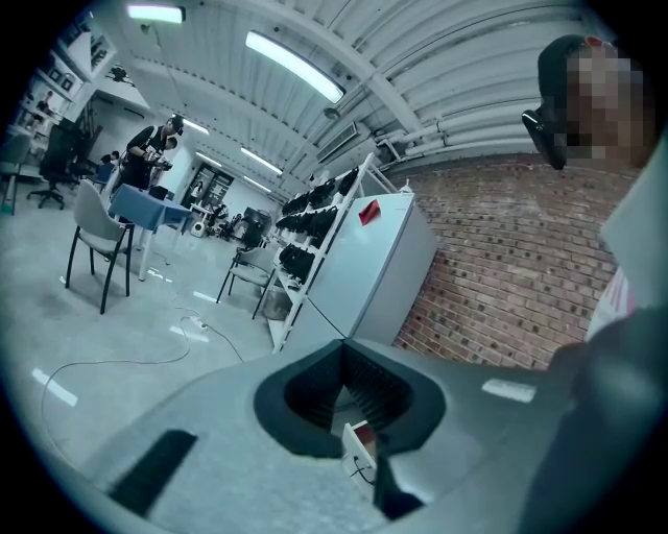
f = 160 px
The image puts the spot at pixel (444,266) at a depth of 1.065 metres.
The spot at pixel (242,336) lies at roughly 1.261 metres from the camera.
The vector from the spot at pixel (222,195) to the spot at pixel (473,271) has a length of 5.993 metres.
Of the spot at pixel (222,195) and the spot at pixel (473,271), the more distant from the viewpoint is the spot at pixel (222,195).
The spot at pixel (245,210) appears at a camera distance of 4.196 metres.
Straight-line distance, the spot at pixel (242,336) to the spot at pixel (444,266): 1.835 metres.
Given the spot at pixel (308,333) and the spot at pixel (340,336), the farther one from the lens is the spot at pixel (308,333).
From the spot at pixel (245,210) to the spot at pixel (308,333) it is 4.636 metres.
